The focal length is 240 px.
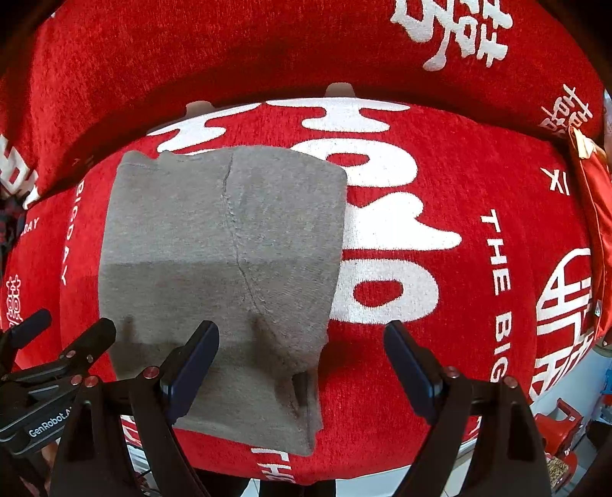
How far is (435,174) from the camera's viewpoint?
0.222 m

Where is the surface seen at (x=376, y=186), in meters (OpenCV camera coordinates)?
(0.076, -0.075, 0.220)

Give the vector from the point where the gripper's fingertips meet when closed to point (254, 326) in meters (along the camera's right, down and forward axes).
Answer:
(-0.032, 0.008, 0.024)

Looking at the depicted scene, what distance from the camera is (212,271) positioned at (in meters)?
0.164

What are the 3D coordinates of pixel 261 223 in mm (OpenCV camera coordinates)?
(-29, -27, 169)

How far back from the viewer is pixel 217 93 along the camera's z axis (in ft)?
0.755

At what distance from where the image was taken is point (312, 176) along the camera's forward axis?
0.587ft

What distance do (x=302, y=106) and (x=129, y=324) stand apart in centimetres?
30.2

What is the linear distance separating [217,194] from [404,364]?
174 mm

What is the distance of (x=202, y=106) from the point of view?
252 mm

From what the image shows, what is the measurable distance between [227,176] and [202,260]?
0.239 ft

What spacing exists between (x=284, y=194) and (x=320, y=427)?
20.6cm

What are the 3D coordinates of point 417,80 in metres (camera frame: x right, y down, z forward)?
(0.147, -0.229, 0.205)

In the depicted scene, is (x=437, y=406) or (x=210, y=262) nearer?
(x=437, y=406)

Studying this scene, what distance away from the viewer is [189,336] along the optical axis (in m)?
0.154

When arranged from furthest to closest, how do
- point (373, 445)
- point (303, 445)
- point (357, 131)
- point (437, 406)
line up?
point (357, 131)
point (373, 445)
point (303, 445)
point (437, 406)

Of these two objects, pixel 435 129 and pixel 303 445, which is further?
pixel 435 129

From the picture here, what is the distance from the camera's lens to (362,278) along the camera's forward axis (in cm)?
20.2

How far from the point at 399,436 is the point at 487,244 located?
23.1 cm

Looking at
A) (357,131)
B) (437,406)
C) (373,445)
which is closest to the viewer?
(437,406)

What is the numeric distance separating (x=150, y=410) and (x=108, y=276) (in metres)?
0.171

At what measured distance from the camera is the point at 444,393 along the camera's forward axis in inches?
2.32

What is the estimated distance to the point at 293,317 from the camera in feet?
0.500

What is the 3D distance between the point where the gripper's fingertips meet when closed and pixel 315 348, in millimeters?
27

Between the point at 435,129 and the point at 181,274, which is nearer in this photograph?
the point at 181,274

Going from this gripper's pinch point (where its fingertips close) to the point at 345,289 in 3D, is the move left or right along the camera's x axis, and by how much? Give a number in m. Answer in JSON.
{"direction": "right", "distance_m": 0.038}

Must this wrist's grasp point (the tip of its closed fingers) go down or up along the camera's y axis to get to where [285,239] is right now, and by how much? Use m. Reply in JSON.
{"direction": "up", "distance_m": 0.052}
